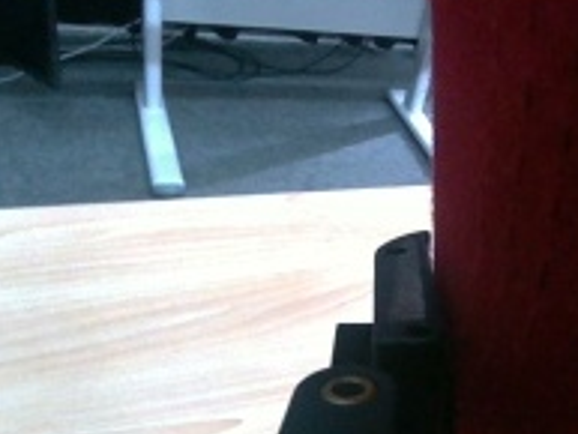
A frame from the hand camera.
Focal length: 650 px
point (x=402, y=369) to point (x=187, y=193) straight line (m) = 1.45
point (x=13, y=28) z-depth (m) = 1.59
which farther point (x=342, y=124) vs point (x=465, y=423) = point (x=342, y=124)
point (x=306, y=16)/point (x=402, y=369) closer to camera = point (x=402, y=369)
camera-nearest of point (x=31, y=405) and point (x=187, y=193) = point (x=31, y=405)
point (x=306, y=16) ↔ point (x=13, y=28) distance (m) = 0.69
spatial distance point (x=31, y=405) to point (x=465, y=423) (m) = 0.30
